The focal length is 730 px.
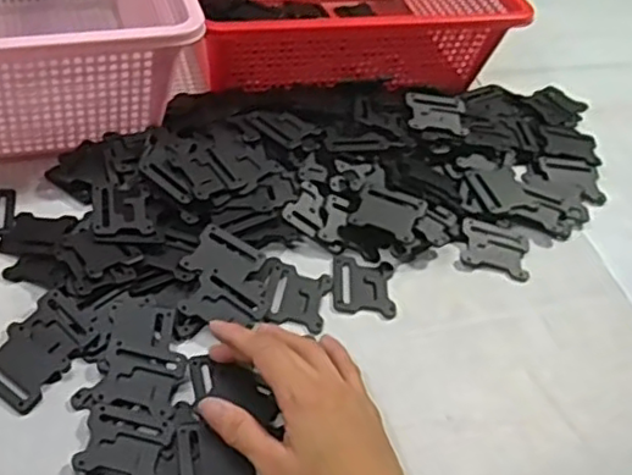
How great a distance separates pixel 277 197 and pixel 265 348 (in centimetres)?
16.9

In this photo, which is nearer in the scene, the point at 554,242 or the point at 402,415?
the point at 402,415

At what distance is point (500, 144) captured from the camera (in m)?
0.671

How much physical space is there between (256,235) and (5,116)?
0.222 metres

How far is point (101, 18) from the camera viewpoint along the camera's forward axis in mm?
754

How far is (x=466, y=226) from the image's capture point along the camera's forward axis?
0.601 meters

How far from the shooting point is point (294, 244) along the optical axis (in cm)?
56.2

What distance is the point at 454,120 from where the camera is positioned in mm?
658

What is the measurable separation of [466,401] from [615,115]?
0.403 metres

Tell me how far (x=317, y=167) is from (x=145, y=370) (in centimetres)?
23.1

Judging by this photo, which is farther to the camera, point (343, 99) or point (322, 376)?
point (343, 99)

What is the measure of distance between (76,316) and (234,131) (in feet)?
0.698

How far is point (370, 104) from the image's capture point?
0.648 meters

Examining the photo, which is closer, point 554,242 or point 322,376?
point 322,376

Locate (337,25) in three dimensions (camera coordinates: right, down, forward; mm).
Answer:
(15, -180, 622)

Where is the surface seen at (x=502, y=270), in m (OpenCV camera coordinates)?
(0.136, 0.024, 0.586)

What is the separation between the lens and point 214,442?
1.398 ft

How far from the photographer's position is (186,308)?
0.488m

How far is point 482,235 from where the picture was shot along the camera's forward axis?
0.600 meters

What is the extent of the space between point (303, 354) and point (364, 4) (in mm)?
535

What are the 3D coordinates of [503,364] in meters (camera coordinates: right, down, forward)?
(0.120, 0.084, 0.519)

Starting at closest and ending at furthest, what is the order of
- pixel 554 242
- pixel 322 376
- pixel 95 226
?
pixel 322 376 → pixel 95 226 → pixel 554 242

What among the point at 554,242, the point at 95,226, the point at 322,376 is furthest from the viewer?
the point at 554,242
